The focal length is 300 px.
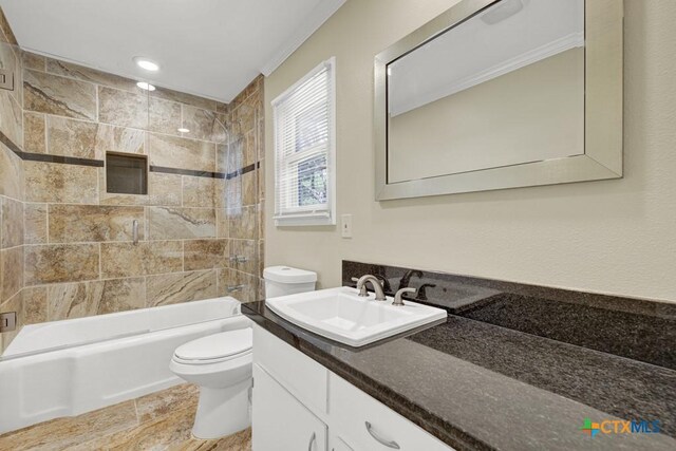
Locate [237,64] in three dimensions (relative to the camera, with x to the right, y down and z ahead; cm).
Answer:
(-83, -133, 247)

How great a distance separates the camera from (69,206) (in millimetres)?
2426

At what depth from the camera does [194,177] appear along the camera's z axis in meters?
3.02

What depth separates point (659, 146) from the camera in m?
0.74

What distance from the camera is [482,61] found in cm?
109

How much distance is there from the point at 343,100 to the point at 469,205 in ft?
3.21

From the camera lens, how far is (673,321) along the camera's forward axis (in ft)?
2.31

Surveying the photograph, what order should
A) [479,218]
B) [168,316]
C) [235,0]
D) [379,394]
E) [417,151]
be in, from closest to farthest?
[379,394], [479,218], [417,151], [235,0], [168,316]

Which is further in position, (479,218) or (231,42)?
(231,42)

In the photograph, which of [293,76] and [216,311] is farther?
[216,311]

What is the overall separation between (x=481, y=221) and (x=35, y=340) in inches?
115

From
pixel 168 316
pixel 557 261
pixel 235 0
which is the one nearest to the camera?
pixel 557 261

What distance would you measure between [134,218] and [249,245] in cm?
105

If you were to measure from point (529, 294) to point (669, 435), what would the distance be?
1.60 feet

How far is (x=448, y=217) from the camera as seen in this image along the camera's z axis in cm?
121

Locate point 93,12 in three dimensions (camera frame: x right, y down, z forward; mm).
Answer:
(-1545, -1348, 1886)

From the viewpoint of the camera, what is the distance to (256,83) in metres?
2.70

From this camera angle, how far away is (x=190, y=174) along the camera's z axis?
300 centimetres

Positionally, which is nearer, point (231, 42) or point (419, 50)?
point (419, 50)

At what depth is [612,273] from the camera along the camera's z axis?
81cm

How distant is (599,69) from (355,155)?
1032mm

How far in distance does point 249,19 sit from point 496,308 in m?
2.17

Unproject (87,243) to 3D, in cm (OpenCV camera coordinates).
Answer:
(-209, 15, 249)
